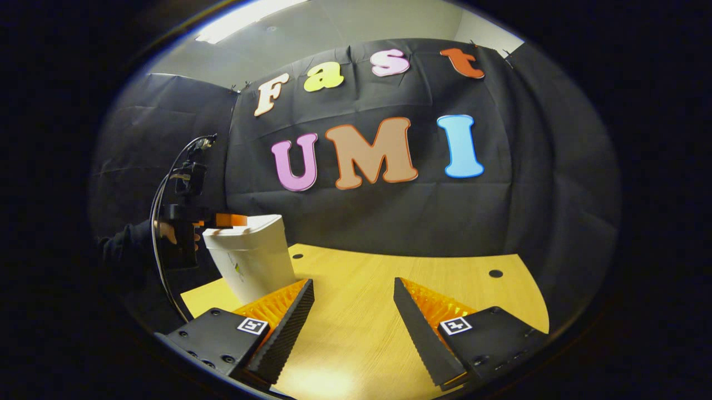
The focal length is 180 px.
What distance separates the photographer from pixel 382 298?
424 mm

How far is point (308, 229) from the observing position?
889 millimetres

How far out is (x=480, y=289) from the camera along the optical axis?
372mm

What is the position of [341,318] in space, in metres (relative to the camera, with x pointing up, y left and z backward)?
(-0.261, 0.024, -0.362)

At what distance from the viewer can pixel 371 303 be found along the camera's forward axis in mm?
408

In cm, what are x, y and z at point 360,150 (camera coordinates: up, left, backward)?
(30.2, -3.1, -68.5)

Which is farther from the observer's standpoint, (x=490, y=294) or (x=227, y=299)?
(x=227, y=299)

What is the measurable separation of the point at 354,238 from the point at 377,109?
63.0cm

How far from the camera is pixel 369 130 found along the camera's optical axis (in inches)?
25.45

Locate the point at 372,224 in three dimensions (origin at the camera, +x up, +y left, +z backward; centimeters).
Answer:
(-3.2, -8.3, -75.4)

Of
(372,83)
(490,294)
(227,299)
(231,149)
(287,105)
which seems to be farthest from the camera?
(231,149)

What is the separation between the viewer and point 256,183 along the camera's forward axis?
94.0cm

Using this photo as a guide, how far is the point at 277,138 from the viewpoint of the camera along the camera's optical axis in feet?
2.677

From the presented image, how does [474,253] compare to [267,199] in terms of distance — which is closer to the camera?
[474,253]

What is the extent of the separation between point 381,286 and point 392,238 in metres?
0.297

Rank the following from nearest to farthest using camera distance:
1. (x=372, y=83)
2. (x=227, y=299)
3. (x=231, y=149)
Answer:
(x=227, y=299) < (x=372, y=83) < (x=231, y=149)

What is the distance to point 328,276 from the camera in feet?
1.862

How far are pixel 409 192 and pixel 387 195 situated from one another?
86 millimetres

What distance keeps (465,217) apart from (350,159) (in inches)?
20.48

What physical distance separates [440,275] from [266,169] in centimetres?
97.5

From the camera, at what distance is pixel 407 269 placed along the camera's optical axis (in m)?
0.566

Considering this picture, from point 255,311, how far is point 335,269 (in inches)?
21.49

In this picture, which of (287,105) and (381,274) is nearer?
(381,274)
